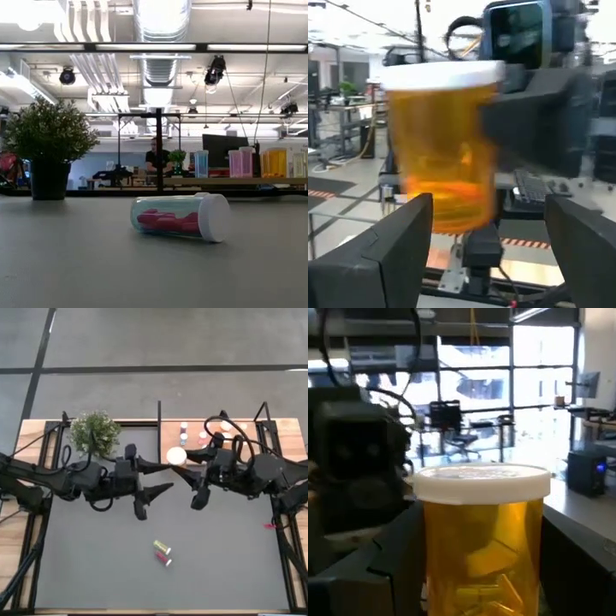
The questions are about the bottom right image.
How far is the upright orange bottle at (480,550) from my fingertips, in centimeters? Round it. That's about 3 cm.
